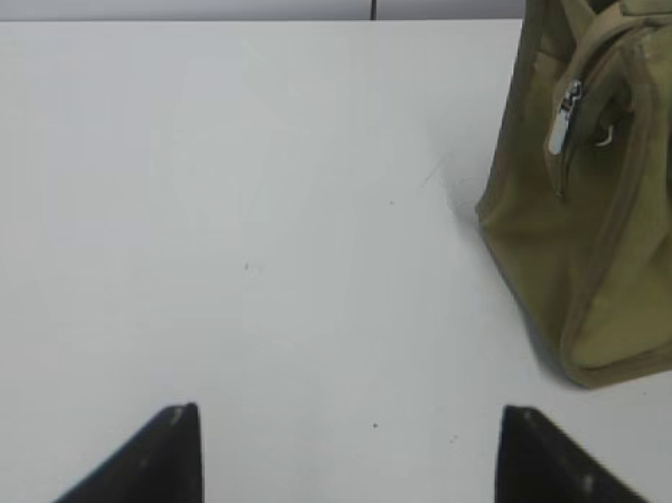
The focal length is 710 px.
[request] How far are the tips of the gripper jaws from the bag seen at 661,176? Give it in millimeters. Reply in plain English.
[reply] Distance is 258 mm.
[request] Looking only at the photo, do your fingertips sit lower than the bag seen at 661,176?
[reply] Yes.
